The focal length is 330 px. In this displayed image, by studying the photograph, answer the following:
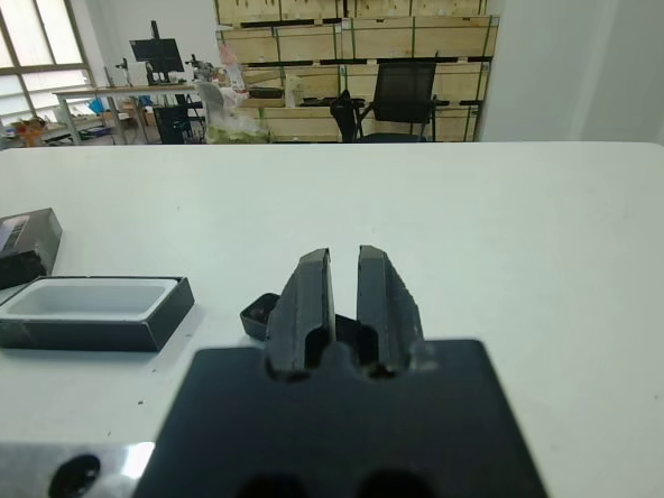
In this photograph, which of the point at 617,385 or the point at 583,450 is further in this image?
the point at 617,385

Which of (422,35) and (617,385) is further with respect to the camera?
(422,35)

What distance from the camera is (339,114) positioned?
252.8 centimetres

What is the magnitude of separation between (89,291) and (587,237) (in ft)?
1.350

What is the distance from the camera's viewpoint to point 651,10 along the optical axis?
1.349 meters

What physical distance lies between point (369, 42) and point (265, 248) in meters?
2.935

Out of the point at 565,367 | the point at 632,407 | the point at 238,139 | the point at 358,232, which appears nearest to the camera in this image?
the point at 632,407

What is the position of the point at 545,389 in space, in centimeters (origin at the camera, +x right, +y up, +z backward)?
(10.5, -6.9, -15.5)

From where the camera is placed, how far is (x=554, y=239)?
30.5cm

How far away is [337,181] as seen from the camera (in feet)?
1.639

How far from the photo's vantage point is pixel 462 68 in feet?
8.731

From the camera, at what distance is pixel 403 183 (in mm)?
484

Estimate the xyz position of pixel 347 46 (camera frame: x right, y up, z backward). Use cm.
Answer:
(12.5, 162.3, -277.4)

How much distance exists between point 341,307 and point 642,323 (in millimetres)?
190

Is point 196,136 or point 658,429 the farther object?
point 196,136

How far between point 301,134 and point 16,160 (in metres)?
2.493

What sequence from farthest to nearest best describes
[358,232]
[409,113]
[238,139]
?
[238,139], [409,113], [358,232]

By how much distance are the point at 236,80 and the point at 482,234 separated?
317.4cm

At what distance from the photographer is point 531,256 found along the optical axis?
0.277 meters

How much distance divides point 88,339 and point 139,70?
4570mm

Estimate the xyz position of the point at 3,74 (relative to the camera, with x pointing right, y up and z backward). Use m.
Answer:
(-3.390, 1.804, -3.530)

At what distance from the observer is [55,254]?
309mm

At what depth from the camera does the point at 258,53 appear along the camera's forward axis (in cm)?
295.2
